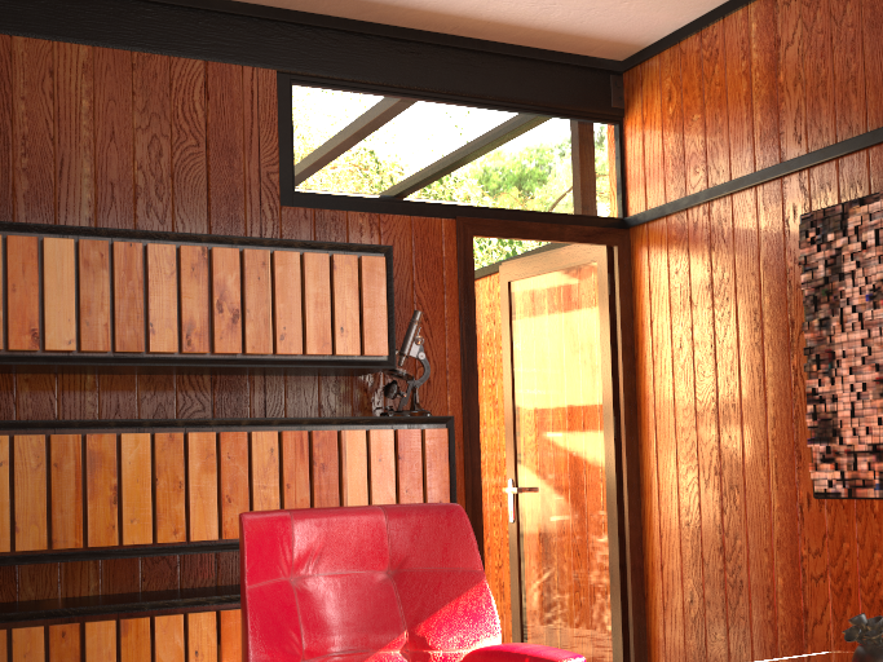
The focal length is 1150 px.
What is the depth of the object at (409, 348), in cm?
372.7
